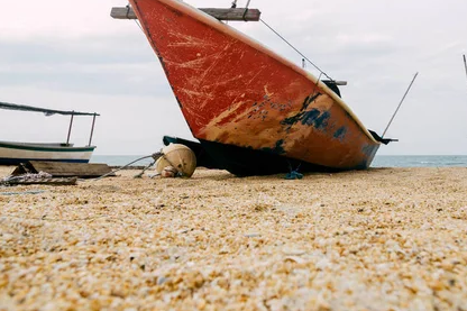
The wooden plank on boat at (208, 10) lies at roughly 3.24 m from the camera.
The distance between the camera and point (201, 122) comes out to 3.30 m.
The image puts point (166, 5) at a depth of 2.74 m.
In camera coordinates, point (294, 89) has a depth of 3.24 m.
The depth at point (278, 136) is 3.42 m.
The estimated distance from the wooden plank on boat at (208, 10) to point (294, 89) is 1.06 m.
